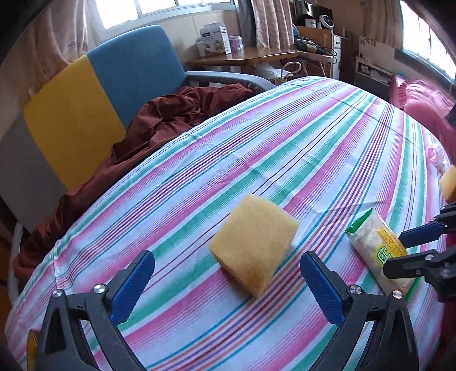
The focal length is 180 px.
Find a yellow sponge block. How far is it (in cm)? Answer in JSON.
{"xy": [253, 247], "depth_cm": 12.8}
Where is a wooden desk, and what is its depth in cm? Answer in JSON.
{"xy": [256, 56], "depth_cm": 65.0}
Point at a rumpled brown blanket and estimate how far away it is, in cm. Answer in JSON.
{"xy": [160, 122], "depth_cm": 39.2}
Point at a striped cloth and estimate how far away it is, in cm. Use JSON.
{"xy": [285, 148], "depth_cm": 23.5}
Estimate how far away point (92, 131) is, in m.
0.525
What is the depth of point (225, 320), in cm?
12.5
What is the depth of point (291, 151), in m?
0.230
